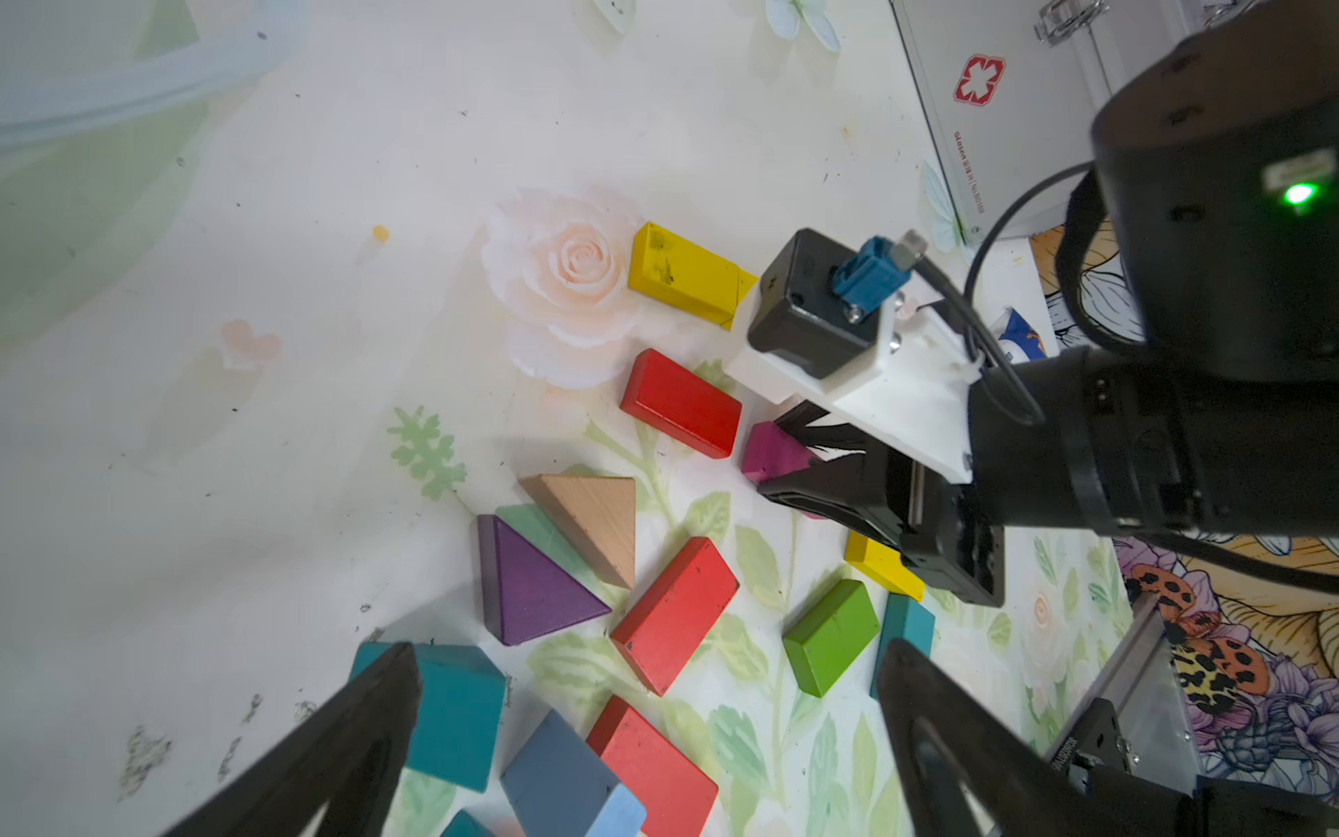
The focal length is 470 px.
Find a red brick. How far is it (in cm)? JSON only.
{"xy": [671, 617], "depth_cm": 20.8}
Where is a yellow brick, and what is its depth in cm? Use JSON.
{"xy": [681, 274], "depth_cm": 24.4}
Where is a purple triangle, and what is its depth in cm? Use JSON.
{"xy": [537, 600], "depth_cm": 16.5}
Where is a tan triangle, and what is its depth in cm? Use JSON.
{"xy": [588, 507], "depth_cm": 18.2}
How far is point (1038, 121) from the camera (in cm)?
38.8
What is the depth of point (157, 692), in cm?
13.5
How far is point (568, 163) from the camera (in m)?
0.239
